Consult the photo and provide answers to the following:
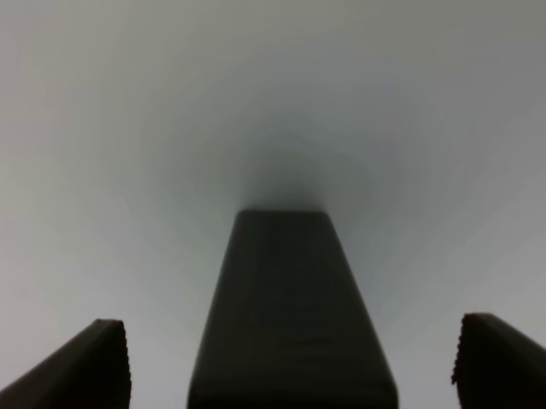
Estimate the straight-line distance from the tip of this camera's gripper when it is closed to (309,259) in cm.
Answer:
1.9

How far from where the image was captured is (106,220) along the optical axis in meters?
0.167

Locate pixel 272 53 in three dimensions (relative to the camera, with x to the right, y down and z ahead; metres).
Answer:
(-0.001, -0.046, 0.154)

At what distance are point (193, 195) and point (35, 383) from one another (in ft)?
0.274

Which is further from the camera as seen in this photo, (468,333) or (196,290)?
(196,290)

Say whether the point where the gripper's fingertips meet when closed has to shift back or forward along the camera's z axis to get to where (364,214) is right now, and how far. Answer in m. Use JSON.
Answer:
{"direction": "forward", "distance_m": 0.044}

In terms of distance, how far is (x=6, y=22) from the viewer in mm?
151

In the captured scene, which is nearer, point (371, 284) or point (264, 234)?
point (264, 234)

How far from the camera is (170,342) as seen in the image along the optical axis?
18.0 centimetres

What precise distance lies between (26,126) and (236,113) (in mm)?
64

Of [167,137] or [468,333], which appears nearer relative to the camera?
[468,333]

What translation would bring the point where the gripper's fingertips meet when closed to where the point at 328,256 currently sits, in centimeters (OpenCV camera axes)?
(1.0, -1.7, 1.1)

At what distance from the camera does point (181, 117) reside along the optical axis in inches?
6.25

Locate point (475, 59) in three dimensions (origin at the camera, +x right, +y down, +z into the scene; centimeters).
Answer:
(5.9, -4.4, 15.5)

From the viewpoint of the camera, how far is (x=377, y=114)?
0.159 m

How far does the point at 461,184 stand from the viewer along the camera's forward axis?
0.165m

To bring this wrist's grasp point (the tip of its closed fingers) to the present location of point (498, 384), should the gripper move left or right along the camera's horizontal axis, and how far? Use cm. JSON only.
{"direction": "right", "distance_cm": 4.0}

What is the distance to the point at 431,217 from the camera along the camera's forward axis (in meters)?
0.168

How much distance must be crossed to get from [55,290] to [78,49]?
0.257ft

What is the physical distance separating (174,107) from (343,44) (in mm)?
54

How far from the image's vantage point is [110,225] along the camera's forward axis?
0.551ft

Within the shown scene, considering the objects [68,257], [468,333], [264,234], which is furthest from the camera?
[68,257]

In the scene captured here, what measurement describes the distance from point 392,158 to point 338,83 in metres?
0.029

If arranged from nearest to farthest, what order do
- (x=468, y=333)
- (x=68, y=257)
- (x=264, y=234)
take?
(x=468, y=333), (x=264, y=234), (x=68, y=257)

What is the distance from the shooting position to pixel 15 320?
0.177 metres

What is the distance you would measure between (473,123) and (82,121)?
0.120 meters

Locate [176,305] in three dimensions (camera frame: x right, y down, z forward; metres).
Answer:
(-0.034, 0.033, 0.176)
